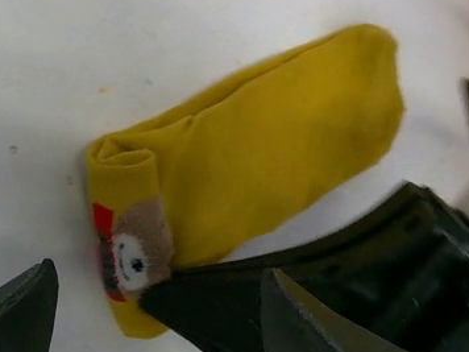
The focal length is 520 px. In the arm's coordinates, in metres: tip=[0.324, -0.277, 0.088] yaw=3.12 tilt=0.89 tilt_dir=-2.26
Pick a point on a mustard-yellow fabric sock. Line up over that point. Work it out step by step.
Mustard-yellow fabric sock: at (214, 173)
Going straight down, the gripper lands at: (51, 226)
Gap right in the picture ~ 0.077 m
Gap up in the picture ~ 0.017 m
Picture right, in the arm's axes = (cos(yaw), sin(yaw)) = (cos(3.12), sin(3.12)) = (-1.000, 0.022)
Picture up, in the arm's axes = (-sin(yaw), cos(yaw)) = (-0.022, -1.000)
Move = gap right * picture right + gap up * picture up = 0.077 * (-1.000, 0.022) + 0.017 * (-0.022, -1.000) = (-0.077, -0.015) m
Target = tip + move = (0.324, -0.277) + (-0.077, -0.015) = (0.247, -0.292) m
Length of the move = sqrt((-0.077)**2 + (-0.015)**2) = 0.078 m
Lined up before moving (within 0.02 m)? 0.078 >= 0.02, so no
